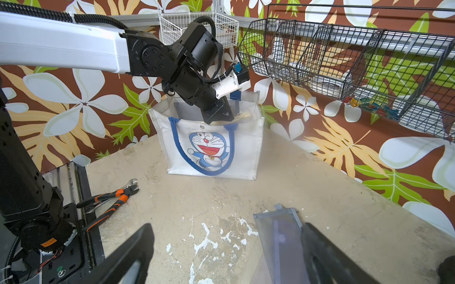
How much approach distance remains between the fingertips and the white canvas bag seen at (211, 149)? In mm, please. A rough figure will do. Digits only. 365
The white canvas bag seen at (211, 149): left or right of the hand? left
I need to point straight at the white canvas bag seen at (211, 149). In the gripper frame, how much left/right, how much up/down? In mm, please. left 49; down 153
